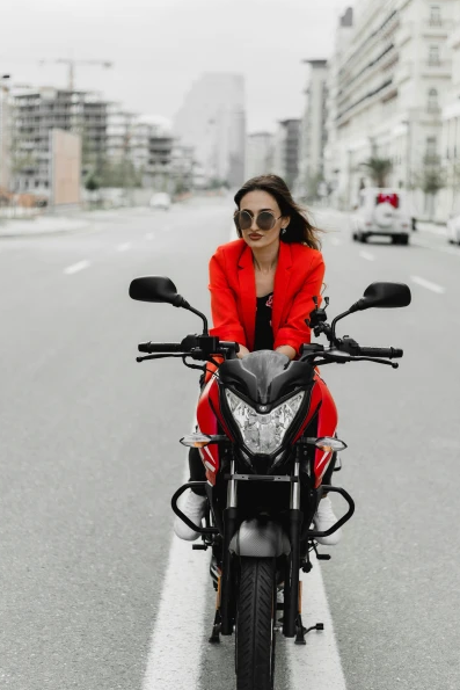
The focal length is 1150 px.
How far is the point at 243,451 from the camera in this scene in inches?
128

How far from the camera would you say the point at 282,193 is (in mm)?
3885

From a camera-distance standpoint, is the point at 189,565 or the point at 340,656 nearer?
the point at 340,656

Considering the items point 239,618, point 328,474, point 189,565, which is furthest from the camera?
point 189,565

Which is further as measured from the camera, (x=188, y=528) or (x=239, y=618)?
(x=188, y=528)

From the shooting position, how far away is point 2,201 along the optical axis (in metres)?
67.7

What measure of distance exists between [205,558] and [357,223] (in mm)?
33627

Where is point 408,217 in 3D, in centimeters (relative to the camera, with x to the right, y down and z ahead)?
(558, -399, 3586)

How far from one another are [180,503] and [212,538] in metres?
0.29

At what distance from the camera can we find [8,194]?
7507 centimetres

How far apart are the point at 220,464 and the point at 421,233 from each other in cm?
5022

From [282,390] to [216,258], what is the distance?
783 mm

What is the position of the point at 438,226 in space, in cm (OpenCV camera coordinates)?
(1167, -661, 6409)

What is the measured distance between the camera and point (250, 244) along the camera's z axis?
3.82m

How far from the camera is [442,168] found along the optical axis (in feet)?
224

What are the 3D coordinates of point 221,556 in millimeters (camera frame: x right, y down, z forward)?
(-24, 621, 3401)

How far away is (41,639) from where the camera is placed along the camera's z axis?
12.7 feet

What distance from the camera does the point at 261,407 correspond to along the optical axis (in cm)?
322

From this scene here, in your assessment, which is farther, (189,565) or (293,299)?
(189,565)

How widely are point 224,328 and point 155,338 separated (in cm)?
819

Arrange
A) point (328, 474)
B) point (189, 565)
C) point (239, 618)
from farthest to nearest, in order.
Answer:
point (189, 565), point (328, 474), point (239, 618)

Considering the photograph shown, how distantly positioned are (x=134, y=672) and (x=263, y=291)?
1.30 metres

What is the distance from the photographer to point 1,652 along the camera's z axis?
3.76 meters
